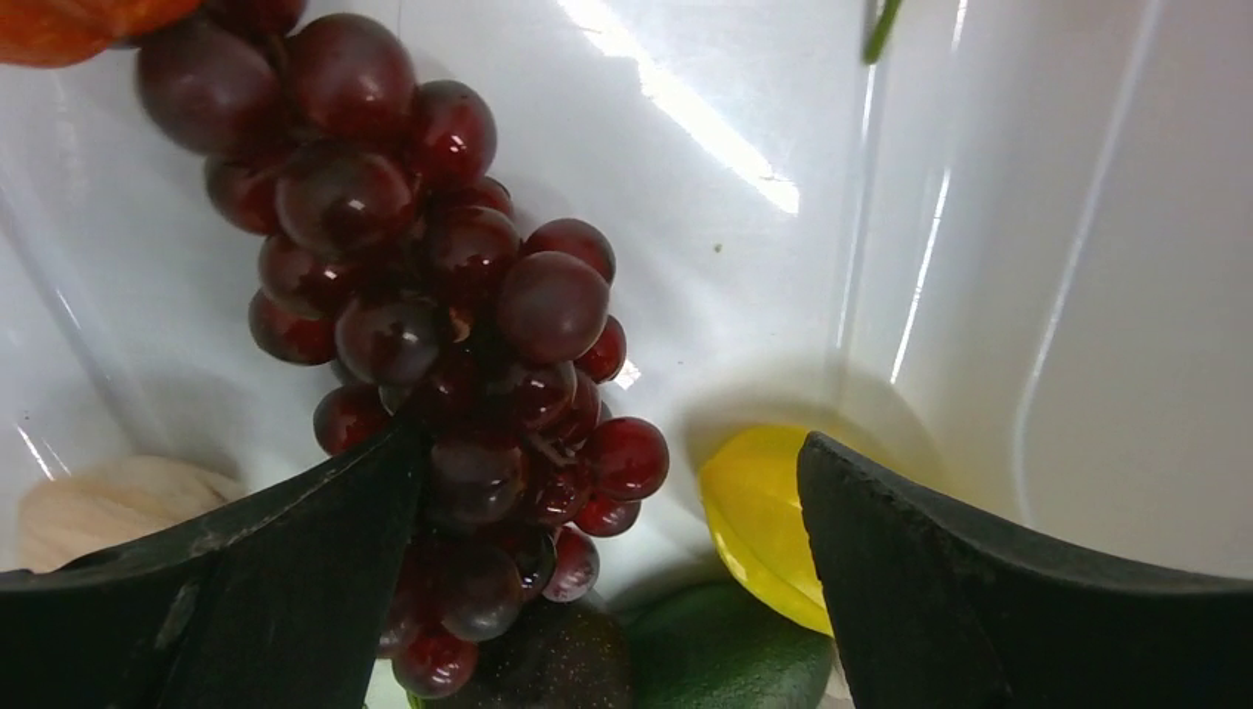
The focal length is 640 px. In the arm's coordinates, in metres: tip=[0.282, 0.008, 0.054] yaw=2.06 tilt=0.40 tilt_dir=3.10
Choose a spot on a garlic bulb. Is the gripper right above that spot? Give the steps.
Garlic bulb: at (84, 513)
Going straight down, the gripper lands at: (606, 441)
Gap right in the picture ≈ -0.132 m
Gap up in the picture ≈ -0.024 m
Picture right, in the arm's axes = (cos(yaw), sin(yaw)) = (cos(2.06), sin(2.06)) = (-0.470, 0.883)
Picture up, in the arm's axes = (-sin(yaw), cos(yaw)) = (-0.883, -0.470)
Move = gap right × picture right + gap up × picture up = -0.132 × (-0.470, 0.883) + (-0.024) × (-0.883, -0.470) = (0.083, -0.105) m
Goal = tip + move = (0.282, 0.008) + (0.083, -0.105) = (0.365, -0.097) m
Distance to move = √(0.083² + (-0.105)²) = 0.134 m
Lined up (within 0.02 m)? 0.134 ≥ 0.02, so no
